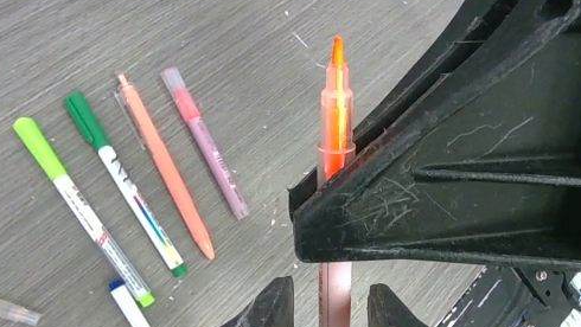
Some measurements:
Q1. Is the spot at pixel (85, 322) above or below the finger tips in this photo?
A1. Below.

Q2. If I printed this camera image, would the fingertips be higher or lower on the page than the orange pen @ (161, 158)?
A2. Lower.

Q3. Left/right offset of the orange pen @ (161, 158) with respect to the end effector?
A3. Left: 11.8 centimeters.

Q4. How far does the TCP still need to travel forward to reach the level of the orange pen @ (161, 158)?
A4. Around 16.4 centimeters.

